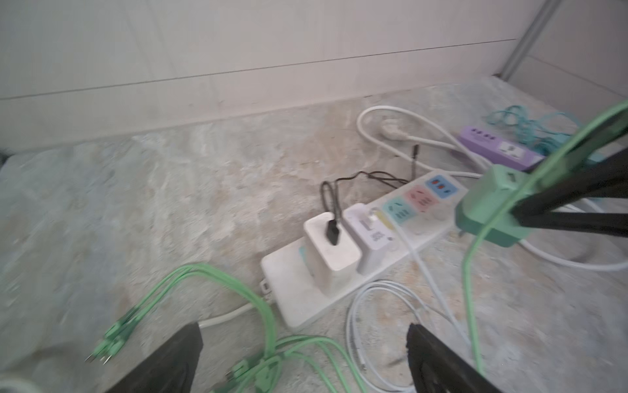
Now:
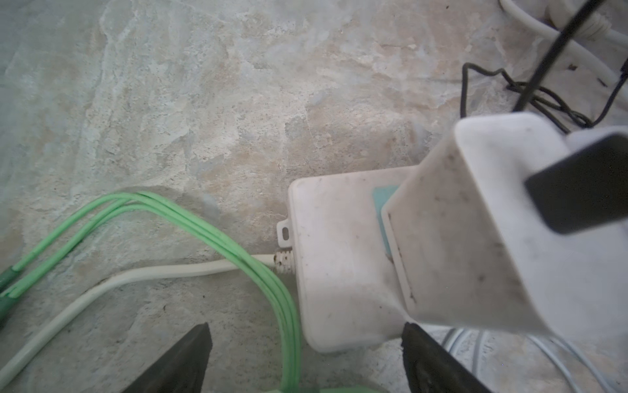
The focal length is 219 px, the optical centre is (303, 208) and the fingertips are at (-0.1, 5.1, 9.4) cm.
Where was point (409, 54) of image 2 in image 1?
[316, 165]
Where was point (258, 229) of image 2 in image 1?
[251, 267]
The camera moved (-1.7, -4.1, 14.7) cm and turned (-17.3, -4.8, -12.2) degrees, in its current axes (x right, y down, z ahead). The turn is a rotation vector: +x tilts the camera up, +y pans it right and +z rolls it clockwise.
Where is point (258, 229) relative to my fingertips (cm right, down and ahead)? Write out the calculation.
In image 1: (251, 267)
Lens distortion: small, but non-square pixels can throw off triangulation
Depth by eye: about 13.8 cm
Right of the camera = (x - centre x) * depth / focal length = (258 - 303) * 13.8 / 219 = -2.8 cm
Down from the camera = (y - centre y) * depth / focal length = (229 - 208) * 13.8 / 219 = 1.3 cm
Offset = (right, down, depth) - fingertips = (-2.8, 1.3, 13.8) - (-0.1, 5.1, 9.4) = (-2.7, -3.8, 4.4) cm
Would closing now pinch that exact spot? no
